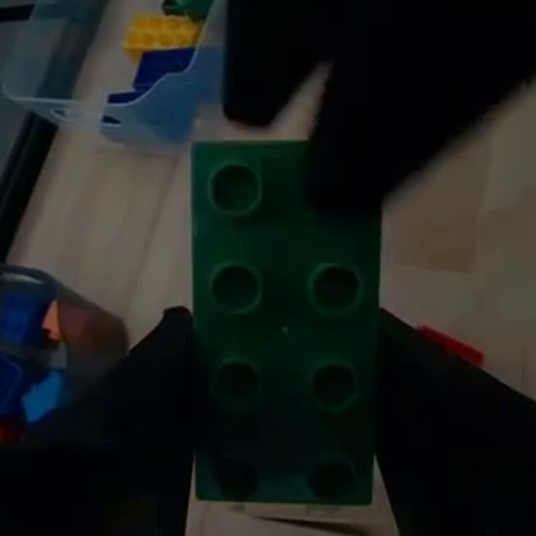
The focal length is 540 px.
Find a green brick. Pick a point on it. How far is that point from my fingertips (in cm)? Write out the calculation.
Where the fingertips would meet: at (288, 341), depth ≈ 11.0 cm
Green brick: at (285, 258), depth ≈ 8.7 cm
Ahead = object depth − fingertip depth = 8.7 − 11.0 = -2.3 cm
Right of the fingertips ≈ -0.3 cm
Down from the fingertips ≈ -1.7 cm
Distance = √(ahead² + right² + down²) = √((-2.3)² + (-0.3)² + (-1.7)²) = 2.9 cm
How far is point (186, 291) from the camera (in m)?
0.36
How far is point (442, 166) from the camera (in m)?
0.32
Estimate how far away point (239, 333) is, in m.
0.09
